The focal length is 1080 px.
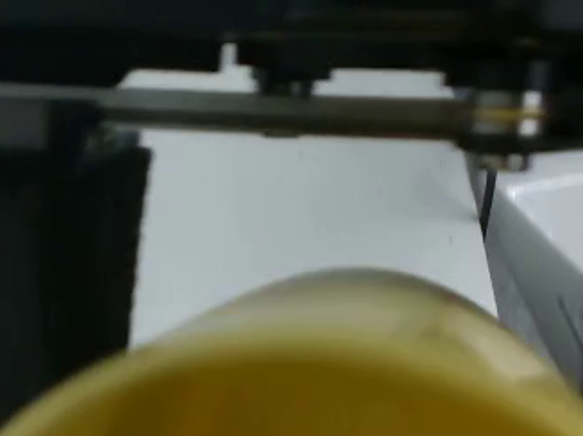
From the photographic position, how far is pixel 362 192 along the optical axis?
1.740ft

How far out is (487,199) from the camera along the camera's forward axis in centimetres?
53.8

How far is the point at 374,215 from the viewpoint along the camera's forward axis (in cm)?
52.3

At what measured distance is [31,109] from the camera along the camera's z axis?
0.113 m

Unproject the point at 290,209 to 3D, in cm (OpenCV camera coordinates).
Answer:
(0.0, -0.4, 51.5)

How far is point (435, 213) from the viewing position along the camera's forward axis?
0.529m

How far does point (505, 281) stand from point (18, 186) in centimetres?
41.7

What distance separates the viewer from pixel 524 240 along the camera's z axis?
526 millimetres

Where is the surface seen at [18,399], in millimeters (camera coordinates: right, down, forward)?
(-30, 20, 119)

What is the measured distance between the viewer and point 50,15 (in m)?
0.101

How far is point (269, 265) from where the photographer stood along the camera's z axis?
0.493 metres

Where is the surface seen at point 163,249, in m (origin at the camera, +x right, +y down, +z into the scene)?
(-0.057, 0.014, 0.488)

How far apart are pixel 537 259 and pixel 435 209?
5.2cm

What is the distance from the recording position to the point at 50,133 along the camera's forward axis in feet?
0.377
